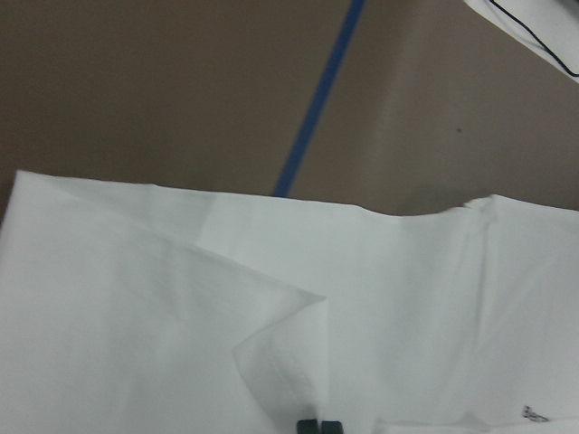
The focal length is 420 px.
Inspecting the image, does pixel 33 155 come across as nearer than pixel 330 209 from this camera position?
Yes

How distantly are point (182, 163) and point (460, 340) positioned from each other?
235mm

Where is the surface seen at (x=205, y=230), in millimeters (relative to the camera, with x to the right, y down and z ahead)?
(-51, 6, 256)

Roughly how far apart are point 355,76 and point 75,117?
19.2 cm

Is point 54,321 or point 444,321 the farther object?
point 444,321

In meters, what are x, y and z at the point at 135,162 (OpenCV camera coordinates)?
(-0.091, -0.034, 0.248)

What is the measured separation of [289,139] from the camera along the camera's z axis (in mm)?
286

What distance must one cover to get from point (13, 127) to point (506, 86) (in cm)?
37.5

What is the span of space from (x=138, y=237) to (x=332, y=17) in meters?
0.212

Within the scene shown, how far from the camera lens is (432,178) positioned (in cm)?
32.4

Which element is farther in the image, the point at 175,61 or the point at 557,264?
the point at 557,264

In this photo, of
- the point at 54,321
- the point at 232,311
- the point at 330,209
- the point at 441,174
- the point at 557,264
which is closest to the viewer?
the point at 54,321

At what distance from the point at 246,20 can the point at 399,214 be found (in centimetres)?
17.4

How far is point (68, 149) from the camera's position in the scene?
0.236m

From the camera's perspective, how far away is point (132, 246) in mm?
240

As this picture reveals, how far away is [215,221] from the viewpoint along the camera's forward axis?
25.9 cm

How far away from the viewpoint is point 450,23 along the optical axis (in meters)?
0.356

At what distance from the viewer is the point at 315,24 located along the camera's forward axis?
1.008 ft

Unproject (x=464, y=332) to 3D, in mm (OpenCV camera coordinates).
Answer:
(130, 84, 313)

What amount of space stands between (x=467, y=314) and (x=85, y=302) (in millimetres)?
261

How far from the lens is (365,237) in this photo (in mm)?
295

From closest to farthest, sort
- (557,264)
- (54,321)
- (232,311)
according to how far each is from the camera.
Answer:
(54,321)
(232,311)
(557,264)

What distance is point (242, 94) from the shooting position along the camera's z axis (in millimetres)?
279
